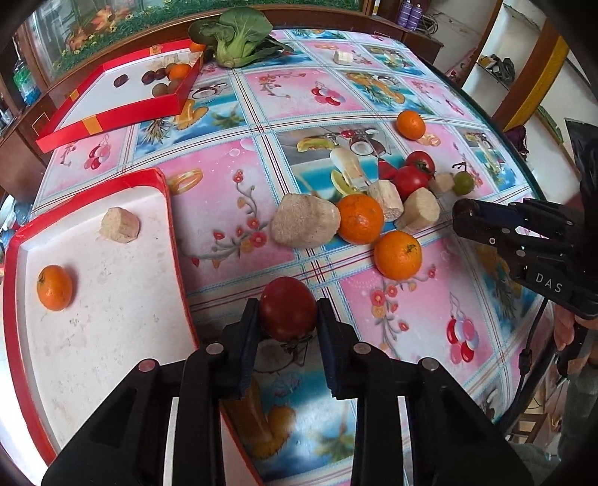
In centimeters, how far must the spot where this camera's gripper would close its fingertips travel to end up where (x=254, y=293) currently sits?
2.8

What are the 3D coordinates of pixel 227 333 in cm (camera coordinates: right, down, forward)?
(-2.5, 3.7, 9.0)

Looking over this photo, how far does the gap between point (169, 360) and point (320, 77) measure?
0.367 metres

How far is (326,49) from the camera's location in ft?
1.067

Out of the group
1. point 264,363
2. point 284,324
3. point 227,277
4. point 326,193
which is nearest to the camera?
point 284,324

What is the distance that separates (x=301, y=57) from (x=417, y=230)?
34.3cm

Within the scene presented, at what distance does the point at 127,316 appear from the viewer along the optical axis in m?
0.127

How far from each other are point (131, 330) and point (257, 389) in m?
0.094

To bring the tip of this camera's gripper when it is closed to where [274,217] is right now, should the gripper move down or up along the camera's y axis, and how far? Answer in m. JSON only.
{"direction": "up", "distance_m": 0.053}

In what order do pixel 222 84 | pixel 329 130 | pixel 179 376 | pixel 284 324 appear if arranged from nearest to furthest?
pixel 179 376
pixel 284 324
pixel 329 130
pixel 222 84

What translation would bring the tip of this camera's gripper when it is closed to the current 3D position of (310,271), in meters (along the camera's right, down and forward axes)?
(0.016, -0.017, 0.026)

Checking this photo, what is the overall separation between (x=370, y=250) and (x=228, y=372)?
5.22 inches

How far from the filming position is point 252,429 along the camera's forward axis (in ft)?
0.366

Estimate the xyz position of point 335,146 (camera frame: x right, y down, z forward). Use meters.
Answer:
(0.046, -0.095, 0.204)

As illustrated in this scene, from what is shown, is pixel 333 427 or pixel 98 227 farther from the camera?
pixel 98 227

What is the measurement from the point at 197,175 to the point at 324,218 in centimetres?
11.8

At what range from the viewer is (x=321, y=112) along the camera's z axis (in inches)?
8.91

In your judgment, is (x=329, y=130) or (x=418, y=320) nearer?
(x=418, y=320)

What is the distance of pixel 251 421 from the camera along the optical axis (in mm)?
114

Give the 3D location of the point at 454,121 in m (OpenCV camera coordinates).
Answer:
(0.278, -0.206, 0.267)

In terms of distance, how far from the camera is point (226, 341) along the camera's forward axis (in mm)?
86

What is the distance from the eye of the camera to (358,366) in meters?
0.072

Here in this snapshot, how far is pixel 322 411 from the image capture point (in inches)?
4.69

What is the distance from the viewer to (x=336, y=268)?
0.158 meters

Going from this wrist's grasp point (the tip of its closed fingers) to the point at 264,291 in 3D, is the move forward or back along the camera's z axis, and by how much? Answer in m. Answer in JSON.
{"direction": "back", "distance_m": 0.020}

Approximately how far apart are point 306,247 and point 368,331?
0.071 m

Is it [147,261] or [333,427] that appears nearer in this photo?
[333,427]
